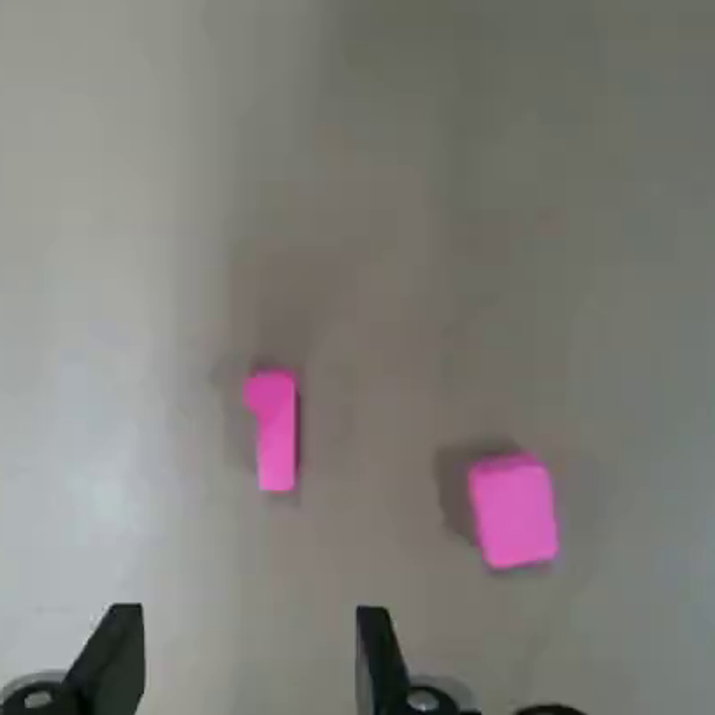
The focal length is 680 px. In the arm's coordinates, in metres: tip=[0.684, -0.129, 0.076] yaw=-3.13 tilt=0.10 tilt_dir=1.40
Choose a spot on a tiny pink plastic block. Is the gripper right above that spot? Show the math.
Tiny pink plastic block: at (508, 485)
Where the gripper would land: (271, 511)
Offset right in the picture ≈ 0.075 m
Offset up in the picture ≈ 0.014 m
Picture right, in the arm's axes = (cos(yaw), sin(yaw)) = (cos(-3.13), sin(-3.13)) = (-1.000, -0.012)
Picture up, in the arm's axes = (-sin(yaw), cos(yaw)) = (0.012, -1.000)
Move = offset right × picture right + offset up × picture up = 0.075 × (-1.000, -0.012) + 0.014 × (0.012, -1.000) = (-0.075, -0.015) m
Goal = tip + move = (0.684, -0.129) + (-0.075, -0.015) = (0.609, -0.144) m
Distance to move = √((-0.075)² + (-0.015)²) = 0.076 m
Lined up (within 0.02 m)? 0.076 ≥ 0.02, so no
